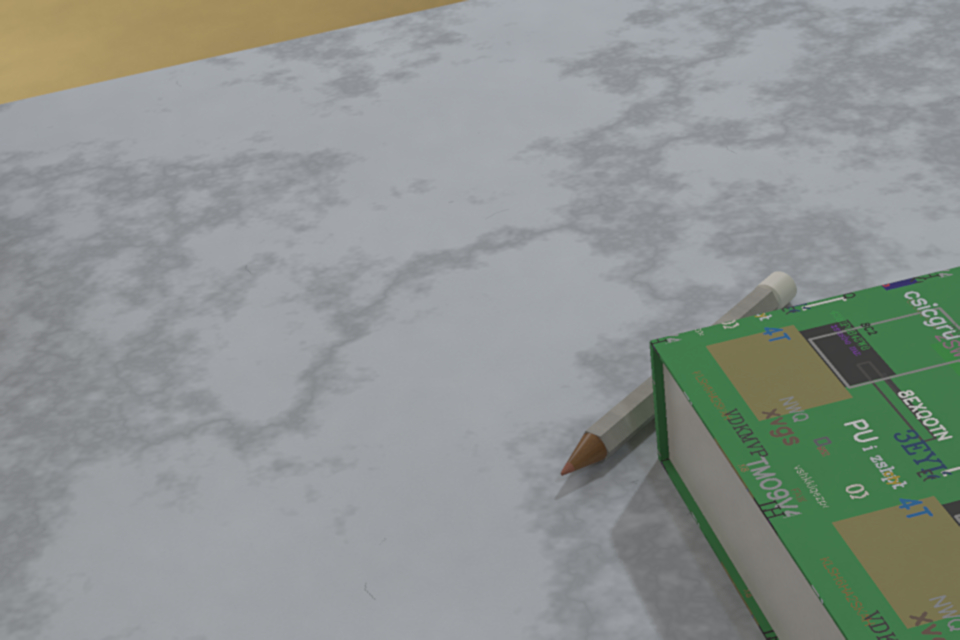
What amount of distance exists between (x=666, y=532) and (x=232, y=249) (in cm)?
18.7

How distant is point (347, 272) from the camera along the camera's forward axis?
46.2 centimetres

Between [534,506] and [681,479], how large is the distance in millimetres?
33

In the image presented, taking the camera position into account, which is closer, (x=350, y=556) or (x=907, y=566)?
(x=907, y=566)

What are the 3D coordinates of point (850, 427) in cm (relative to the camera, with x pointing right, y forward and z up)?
(7.3, 31.9, -2.1)

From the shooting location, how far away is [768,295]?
41.1cm

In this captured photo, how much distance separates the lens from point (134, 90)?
0.596m

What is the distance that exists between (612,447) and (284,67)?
27.8 cm

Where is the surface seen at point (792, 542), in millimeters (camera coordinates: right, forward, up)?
(56, 292, -40)

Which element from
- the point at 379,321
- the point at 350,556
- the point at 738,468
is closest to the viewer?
the point at 738,468

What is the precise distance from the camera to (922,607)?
10.79 inches

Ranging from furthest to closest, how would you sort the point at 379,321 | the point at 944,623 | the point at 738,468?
the point at 379,321 > the point at 738,468 > the point at 944,623

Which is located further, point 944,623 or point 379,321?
point 379,321

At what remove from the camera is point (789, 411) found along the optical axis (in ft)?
1.068

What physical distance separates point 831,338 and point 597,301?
3.84 inches

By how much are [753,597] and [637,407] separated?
0.208ft

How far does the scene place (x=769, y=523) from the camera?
0.979 feet

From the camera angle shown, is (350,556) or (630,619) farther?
(350,556)

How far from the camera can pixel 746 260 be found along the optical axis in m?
0.442

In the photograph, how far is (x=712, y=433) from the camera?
322 mm

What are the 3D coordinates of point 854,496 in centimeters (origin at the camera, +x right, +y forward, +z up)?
(6.9, 30.1, -3.3)

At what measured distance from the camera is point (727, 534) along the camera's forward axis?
0.336 metres

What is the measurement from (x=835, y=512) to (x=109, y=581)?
160 millimetres
